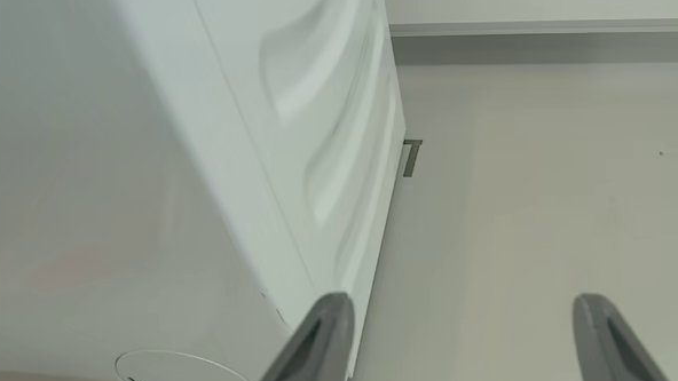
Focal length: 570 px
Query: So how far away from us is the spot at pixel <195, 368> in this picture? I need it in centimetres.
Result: 45.9 centimetres or so.
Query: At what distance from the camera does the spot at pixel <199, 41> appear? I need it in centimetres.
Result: That's 32.1 centimetres.
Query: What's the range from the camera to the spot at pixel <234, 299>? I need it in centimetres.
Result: 38.5 centimetres from the camera.
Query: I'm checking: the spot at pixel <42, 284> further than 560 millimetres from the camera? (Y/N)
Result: N
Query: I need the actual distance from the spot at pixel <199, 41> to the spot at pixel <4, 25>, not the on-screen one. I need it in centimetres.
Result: Close to 8.3 centimetres.
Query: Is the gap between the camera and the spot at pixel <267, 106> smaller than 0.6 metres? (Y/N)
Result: Y
